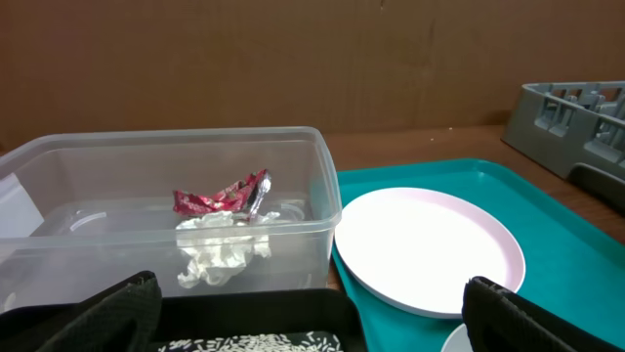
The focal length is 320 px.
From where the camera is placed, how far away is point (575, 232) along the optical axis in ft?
1.192

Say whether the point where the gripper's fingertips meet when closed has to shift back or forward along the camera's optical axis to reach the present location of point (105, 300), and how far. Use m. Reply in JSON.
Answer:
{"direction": "back", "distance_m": 0.024}

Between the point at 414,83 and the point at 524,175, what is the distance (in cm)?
24.8

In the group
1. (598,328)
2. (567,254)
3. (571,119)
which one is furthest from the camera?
(571,119)

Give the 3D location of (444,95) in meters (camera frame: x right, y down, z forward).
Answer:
(0.258, -0.161, 0.622)

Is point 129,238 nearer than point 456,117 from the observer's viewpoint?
Yes

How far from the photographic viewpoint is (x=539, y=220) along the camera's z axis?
0.385 metres

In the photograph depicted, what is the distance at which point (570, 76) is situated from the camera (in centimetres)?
65.1

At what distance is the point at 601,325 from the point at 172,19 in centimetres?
63.2

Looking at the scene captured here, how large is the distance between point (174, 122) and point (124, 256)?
1.311 feet

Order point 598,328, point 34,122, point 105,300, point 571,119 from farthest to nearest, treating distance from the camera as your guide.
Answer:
point 34,122 → point 571,119 → point 598,328 → point 105,300

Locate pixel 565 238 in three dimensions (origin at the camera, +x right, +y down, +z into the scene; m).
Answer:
(0.288, 0.069, 0.358)

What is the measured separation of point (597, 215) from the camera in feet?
1.315

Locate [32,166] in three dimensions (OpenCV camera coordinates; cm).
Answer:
(-28.6, -1.1, 32.0)

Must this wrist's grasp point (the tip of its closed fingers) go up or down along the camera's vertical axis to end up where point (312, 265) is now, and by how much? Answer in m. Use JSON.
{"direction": "down", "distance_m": 0.035}

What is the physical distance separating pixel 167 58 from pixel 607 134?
65.7 cm

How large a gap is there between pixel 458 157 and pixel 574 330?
517 mm

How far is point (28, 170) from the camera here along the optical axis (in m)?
0.316

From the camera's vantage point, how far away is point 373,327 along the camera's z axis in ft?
0.863

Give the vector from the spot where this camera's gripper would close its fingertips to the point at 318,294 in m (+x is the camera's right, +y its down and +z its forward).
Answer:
(0.005, 0.056, 0.147)

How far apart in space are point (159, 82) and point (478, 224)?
0.524 metres

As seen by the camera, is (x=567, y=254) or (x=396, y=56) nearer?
(x=567, y=254)

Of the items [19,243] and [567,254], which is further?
[567,254]

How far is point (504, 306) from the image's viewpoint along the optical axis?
2.99 inches

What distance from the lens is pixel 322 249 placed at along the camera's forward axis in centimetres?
23.8

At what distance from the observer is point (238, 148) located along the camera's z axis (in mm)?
363

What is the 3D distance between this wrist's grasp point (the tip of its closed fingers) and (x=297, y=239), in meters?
0.134
